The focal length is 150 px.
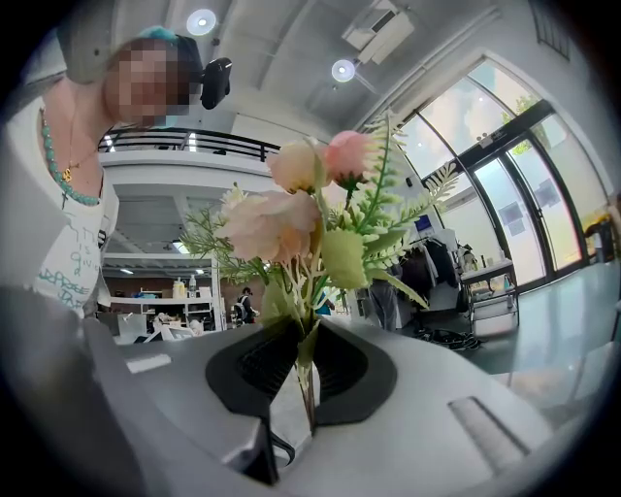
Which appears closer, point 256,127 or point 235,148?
point 235,148

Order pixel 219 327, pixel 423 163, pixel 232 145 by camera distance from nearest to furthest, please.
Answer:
pixel 219 327 < pixel 232 145 < pixel 423 163

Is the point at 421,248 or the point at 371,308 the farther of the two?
the point at 371,308

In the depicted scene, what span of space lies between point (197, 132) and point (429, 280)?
173.77 inches

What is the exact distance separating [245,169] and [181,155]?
81.3cm

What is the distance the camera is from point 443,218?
227.4cm

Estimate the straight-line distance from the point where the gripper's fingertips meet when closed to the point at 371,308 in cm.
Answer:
327.4

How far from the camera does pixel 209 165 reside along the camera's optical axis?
4.750 ft

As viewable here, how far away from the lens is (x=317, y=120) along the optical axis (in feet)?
11.978

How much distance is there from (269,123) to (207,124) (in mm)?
1455

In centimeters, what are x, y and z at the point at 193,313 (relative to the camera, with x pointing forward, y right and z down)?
(444.4, -434.2, 259.2)

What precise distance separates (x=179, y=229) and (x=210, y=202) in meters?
1.218

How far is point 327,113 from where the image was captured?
3.521 meters

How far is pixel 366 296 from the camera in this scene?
2.935m

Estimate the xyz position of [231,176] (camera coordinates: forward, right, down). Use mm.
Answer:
(1619, -959, -854)

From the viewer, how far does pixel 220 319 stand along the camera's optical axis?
3.817 feet

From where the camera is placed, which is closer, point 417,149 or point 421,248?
point 421,248

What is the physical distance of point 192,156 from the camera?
1.316 metres

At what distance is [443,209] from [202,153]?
4.089 m

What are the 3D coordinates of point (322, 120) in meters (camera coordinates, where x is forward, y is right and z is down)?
(3.744, 0.439, -3.816)

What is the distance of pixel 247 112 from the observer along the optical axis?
260.3 centimetres

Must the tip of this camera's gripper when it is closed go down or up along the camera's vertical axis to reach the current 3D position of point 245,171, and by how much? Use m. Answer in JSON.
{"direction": "up", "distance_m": 1.004}

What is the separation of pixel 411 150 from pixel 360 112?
186.9 centimetres

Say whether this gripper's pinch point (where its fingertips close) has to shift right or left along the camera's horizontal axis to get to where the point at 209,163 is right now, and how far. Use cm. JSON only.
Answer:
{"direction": "left", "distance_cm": 117.0}

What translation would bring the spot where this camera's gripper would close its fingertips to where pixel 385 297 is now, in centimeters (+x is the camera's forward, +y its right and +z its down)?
(160.9, 100.5, 63.1)

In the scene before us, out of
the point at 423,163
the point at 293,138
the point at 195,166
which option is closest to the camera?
the point at 195,166

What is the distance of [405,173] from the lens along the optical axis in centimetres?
270.0
